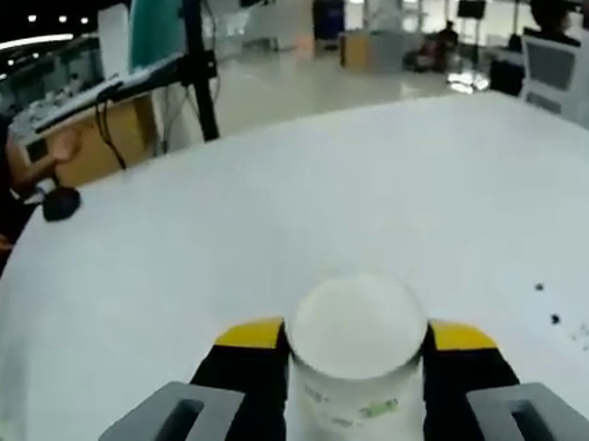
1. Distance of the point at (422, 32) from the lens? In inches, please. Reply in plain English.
Along the camera's viewing axis, the point at (422, 32) is 159 inches out.
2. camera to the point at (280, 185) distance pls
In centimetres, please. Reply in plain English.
Looking through the camera, the point at (280, 185) is about 35 centimetres away.
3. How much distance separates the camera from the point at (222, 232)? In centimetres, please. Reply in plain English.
In camera coordinates, the point at (222, 232) has a depth of 29 centimetres.
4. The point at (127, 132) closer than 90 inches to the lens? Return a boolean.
True
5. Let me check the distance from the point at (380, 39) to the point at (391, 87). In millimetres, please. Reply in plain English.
From the point at (380, 39) to the point at (391, 87) it is 1101 millimetres.
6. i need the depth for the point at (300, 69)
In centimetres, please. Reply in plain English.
The estimated depth of the point at (300, 69) from the camera is 474 centimetres.
